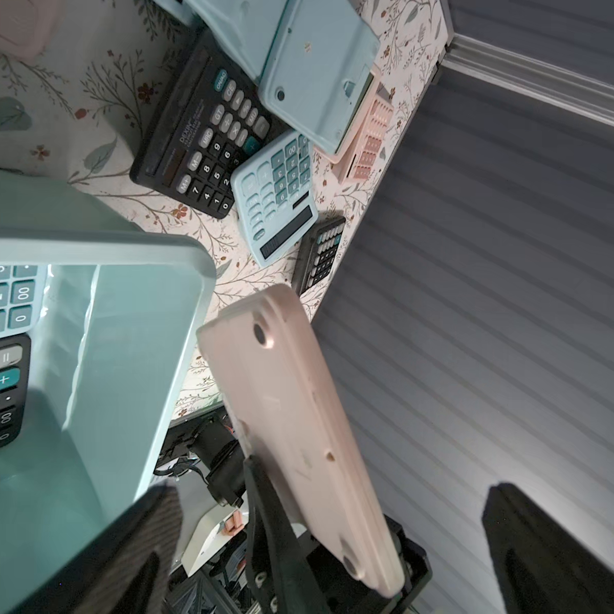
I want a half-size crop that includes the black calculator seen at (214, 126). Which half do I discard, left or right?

right

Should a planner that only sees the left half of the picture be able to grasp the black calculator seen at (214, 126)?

yes

